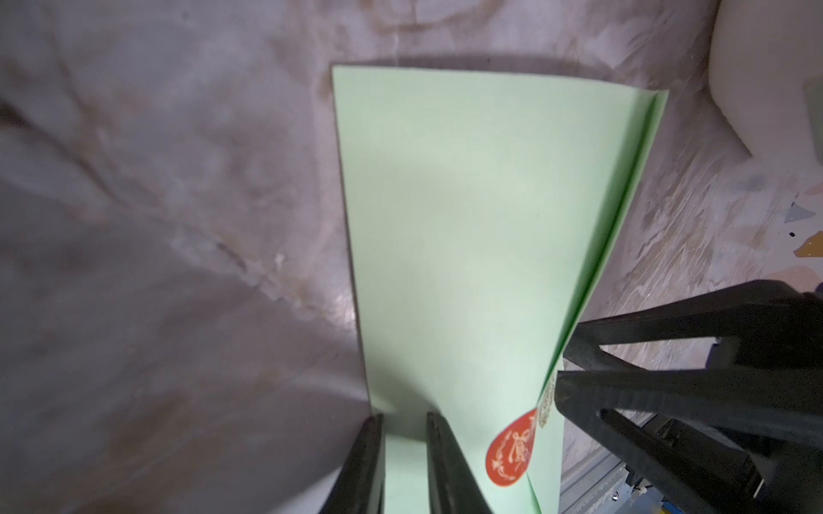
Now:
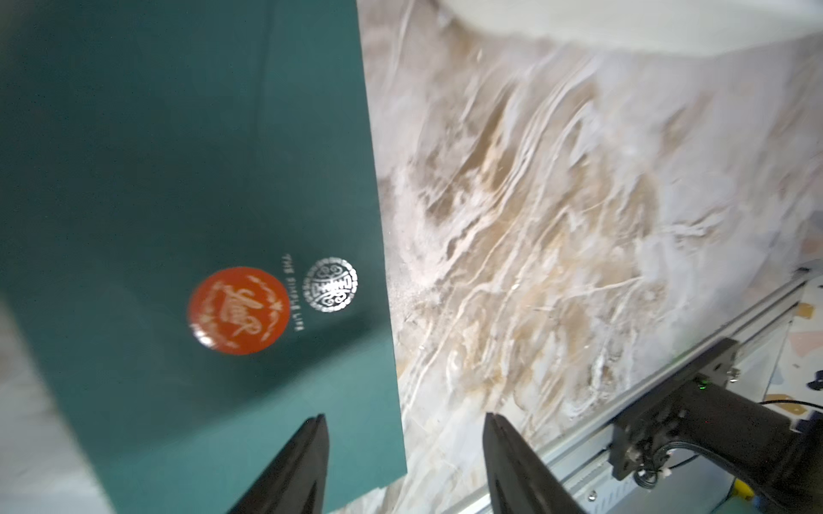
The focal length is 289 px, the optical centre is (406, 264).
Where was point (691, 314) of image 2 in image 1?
[691, 356]
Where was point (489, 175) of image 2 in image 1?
[671, 204]
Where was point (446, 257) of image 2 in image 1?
[636, 256]
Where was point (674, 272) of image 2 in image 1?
hidden
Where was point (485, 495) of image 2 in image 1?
[572, 475]
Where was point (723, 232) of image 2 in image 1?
hidden
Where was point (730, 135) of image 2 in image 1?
[745, 229]
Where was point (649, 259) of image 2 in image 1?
hidden
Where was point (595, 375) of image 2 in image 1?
hidden
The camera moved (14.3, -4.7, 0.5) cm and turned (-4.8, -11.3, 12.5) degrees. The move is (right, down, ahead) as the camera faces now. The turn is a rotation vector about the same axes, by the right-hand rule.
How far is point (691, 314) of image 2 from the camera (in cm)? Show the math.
Same point in image 1: (691, 356)
Lens distortion: small
With the camera's turn undone = (691, 356) rotated by (4.8, 11.3, -12.5) degrees = (842, 265)
Shift in x = 842 - 691 = 151 px
Pixels from centre = 842 - 406 = 436 px
Depth = (focal length × move right - pixels from centre × move ahead) / shift = (289 × 14.3 - 436 × 0.5) / 151 = (4132.7 - 218) / 151 = 3914.7 / 151 = 25.9 cm
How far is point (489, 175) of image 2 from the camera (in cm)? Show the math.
Same point in image 1: (671, 204)
Lens distortion: small
With the camera's turn undone = (671, 204) rotated by (4.8, 11.3, -12.5) degrees = (783, 80)
Shift in x = 783 - 489 = 294 px
Pixels from centre = 783 - 406 = 377 px
Depth = (focal length × move right - pixels from centre × move ahead) / shift = (289 × 14.3 - 377 × 0.5) / 294 = (4132.7 - 188.5) / 294 = 3944.2 / 294 = 13.4 cm
